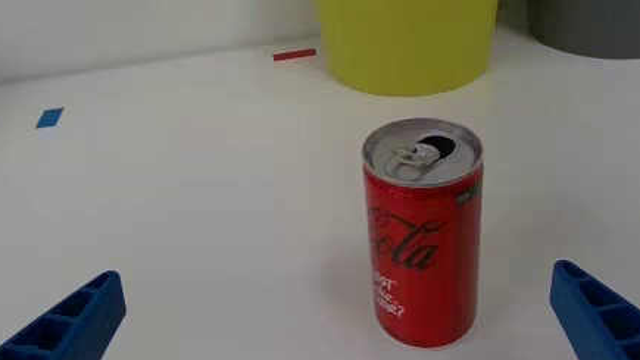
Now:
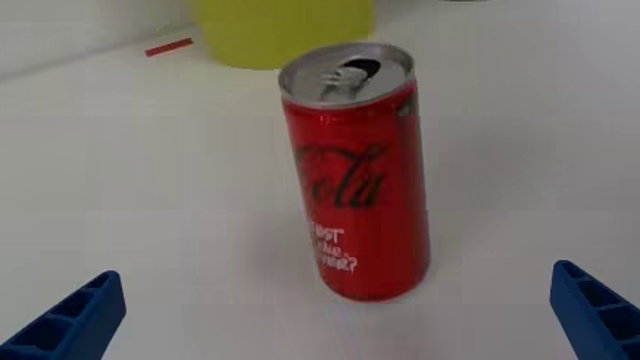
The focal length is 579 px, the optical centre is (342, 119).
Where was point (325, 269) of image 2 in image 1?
[378, 308]
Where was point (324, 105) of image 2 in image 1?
[394, 180]
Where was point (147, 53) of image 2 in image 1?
[275, 58]
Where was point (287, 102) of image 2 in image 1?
[366, 168]
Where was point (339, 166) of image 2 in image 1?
[399, 231]
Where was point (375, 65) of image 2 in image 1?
[450, 145]
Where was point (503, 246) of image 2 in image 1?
[546, 325]
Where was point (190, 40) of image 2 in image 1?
[314, 51]
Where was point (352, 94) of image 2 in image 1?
[421, 173]
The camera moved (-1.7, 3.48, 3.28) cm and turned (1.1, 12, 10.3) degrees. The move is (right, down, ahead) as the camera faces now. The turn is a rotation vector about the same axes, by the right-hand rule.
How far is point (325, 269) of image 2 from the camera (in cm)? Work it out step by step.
Same point in image 1: (378, 308)
Lens distortion: small
With the camera's turn undone = (378, 308) rotated by (-1.1, -12, -10.3) degrees = (291, 322)
Shift in y = 322 - 269 = 53 px
Pixels from centre = 322 - 119 = 203 px
Depth = (focal length * move down - pixels from centre * move ahead) / shift = (579 * 3.48 - 203 * 3.28) / 53 = (2014.92 - 665.84) / 53 = 1349.08 / 53 = 25.5 cm
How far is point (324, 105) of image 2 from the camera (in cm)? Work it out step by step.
Same point in image 1: (394, 180)
Lens distortion: small
With the camera's turn undone = (394, 180) rotated by (-1.1, -12, -10.3) degrees = (284, 192)
Shift in y = 192 - 105 = 87 px
Pixels from centre = 192 - 119 = 73 px
Depth = (focal length * move down - pixels from centre * move ahead) / shift = (579 * 3.48 - 73 * 3.28) / 87 = (2014.92 - 239.44) / 87 = 1775.48 / 87 = 20.4 cm
